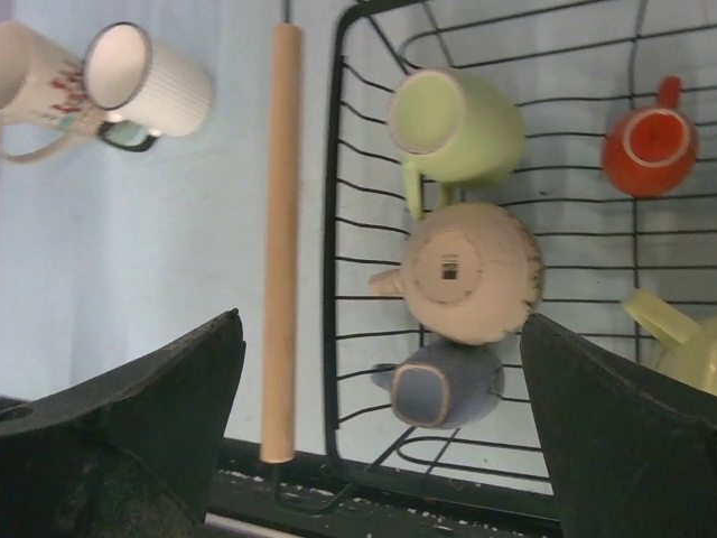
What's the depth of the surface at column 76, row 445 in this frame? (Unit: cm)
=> I'd estimate 7.1 centimetres.
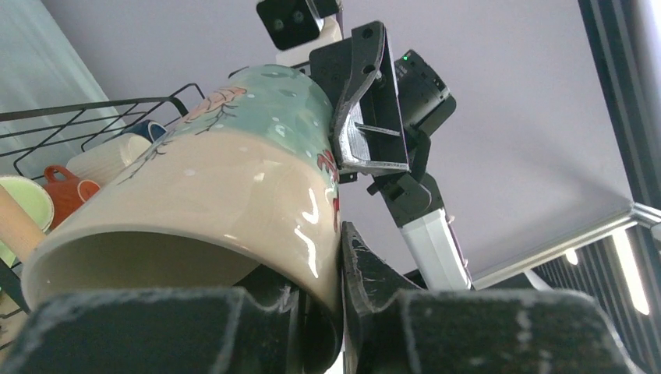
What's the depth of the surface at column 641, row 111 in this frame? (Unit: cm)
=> I'd estimate 208.1 centimetres.
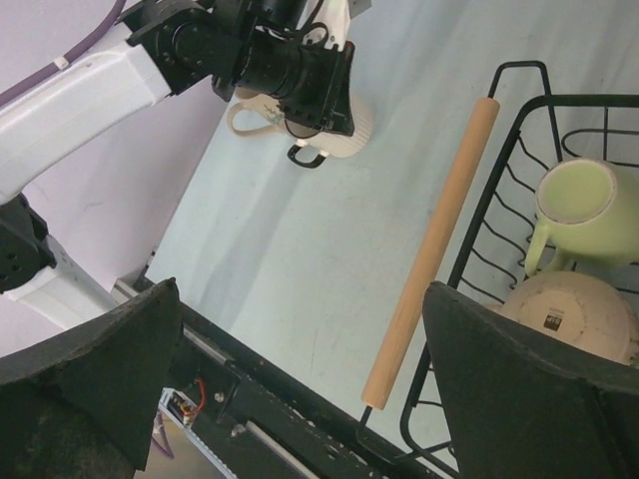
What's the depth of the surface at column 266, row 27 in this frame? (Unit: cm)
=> I'd estimate 39.3 centimetres.
